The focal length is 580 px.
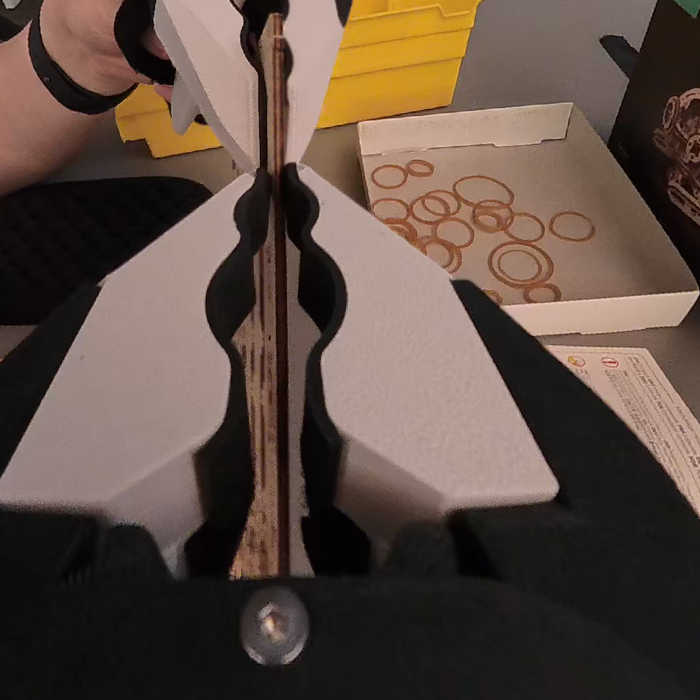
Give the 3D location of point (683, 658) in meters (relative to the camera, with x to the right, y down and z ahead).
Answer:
(0.029, 0.026, 0.063)

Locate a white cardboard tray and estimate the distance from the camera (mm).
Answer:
(641, 310), 355 mm

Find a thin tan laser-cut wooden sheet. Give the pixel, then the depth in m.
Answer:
[270,390], 0.165 m

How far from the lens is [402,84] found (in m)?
0.45

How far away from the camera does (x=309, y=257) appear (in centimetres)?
10.2

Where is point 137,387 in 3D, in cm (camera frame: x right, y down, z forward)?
(-2.9, 0.4, 7.7)

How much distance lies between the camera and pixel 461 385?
0.270 ft

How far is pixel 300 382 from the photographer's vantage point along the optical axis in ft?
1.15

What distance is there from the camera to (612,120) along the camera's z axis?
1.568 feet

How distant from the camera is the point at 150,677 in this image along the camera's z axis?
0.05m

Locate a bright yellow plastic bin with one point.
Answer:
(408,9)

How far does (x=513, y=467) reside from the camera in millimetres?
75

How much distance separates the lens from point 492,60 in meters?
0.53
